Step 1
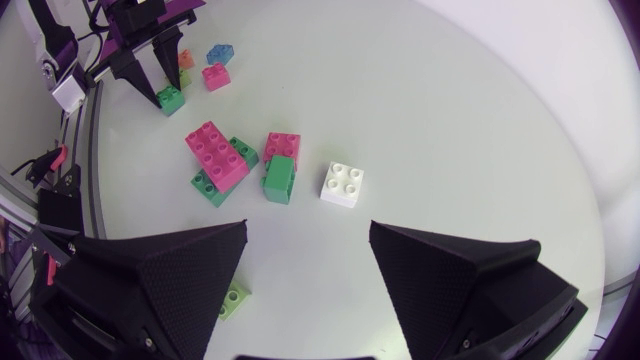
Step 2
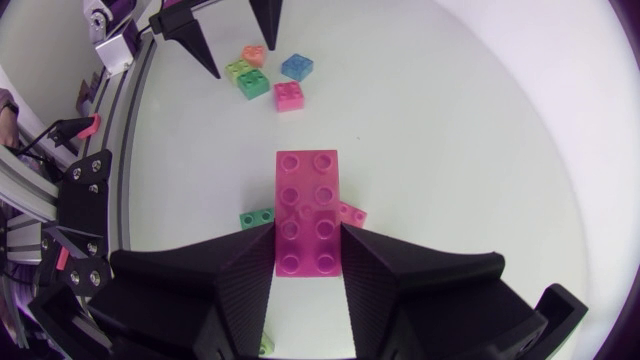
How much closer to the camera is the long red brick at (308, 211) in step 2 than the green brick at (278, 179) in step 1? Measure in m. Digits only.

0.077

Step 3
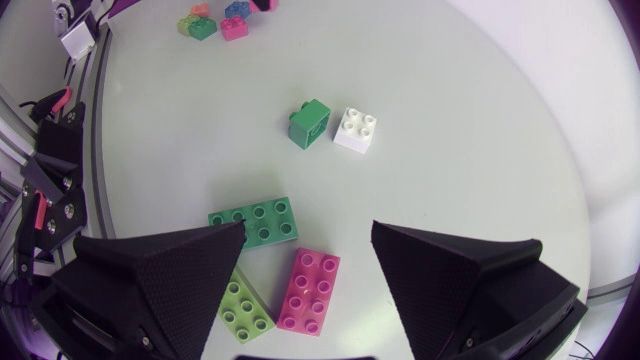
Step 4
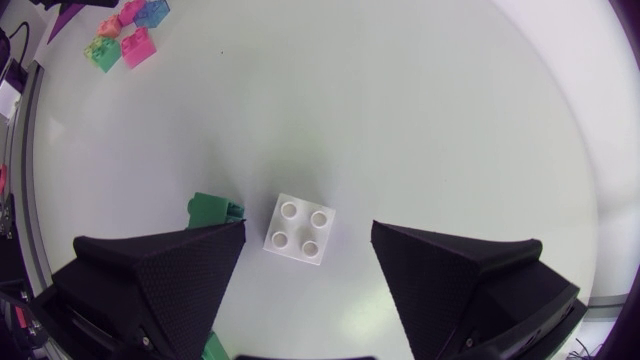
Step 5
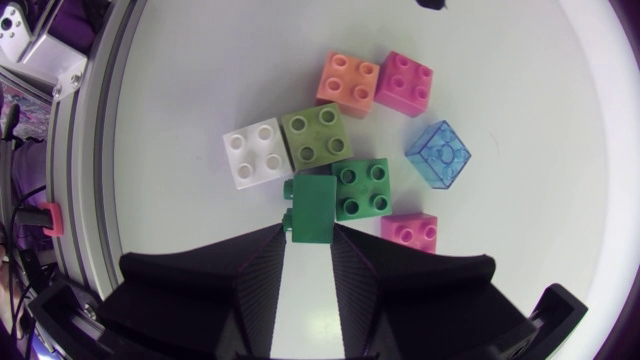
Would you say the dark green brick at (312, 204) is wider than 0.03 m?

No.

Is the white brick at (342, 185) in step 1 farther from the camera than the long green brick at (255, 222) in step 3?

Yes.

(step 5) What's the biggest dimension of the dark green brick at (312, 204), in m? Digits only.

0.031

